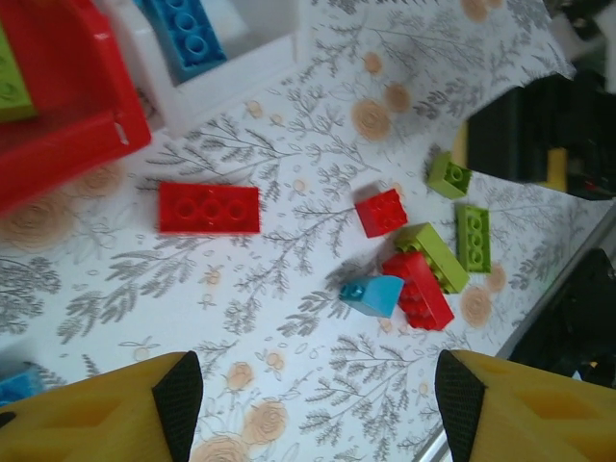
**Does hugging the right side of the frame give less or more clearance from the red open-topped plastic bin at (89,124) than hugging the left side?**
more

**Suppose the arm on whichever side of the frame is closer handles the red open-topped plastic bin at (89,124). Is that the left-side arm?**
yes

